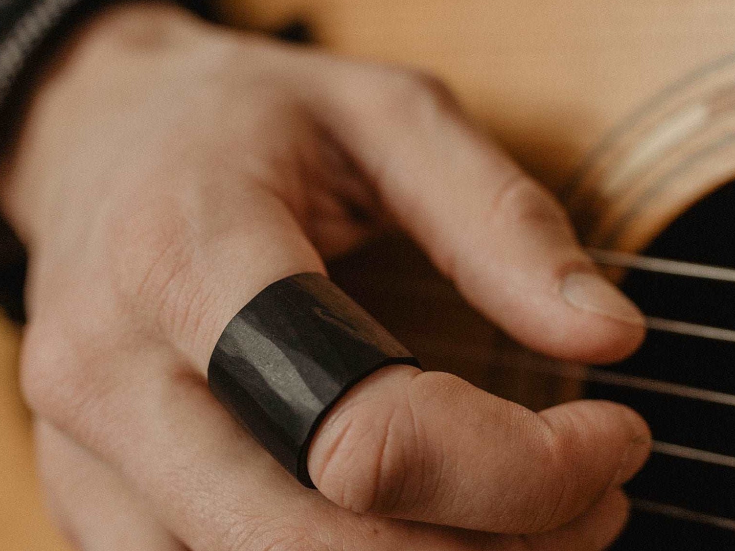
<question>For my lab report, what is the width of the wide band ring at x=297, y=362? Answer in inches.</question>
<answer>About 0.9 inches.</answer>
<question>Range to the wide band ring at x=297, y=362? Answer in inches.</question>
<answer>About 6.7 inches.</answer>
